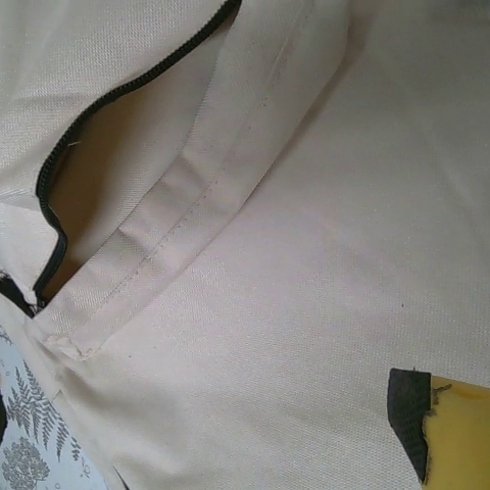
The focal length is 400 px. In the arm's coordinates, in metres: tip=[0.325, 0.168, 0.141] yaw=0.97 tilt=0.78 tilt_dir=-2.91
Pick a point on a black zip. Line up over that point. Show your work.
Black zip: at (44, 181)
Where the gripper would land: (327, 335)
Offset right in the picture ≈ -0.080 m
Offset up in the picture ≈ 0.065 m
Picture right, in the arm's axes = (cos(yaw), sin(yaw)) = (cos(0.97), sin(0.97)) = (0.565, 0.825)
Picture up, in the arm's axes = (-sin(yaw), cos(yaw)) = (-0.825, 0.565)
Move = offset right × picture right + offset up × picture up = -0.080 × (0.565, 0.825) + 0.065 × (-0.825, 0.565) = (-0.099, -0.029) m
Target = tip + move = (0.325, 0.168) + (-0.099, -0.029) = (0.226, 0.139) m
Length of the move = √((-0.099)² + (-0.029)²) = 0.103 m
Lined up already (within 0.02 m)? 0.103 ≥ 0.02, so no
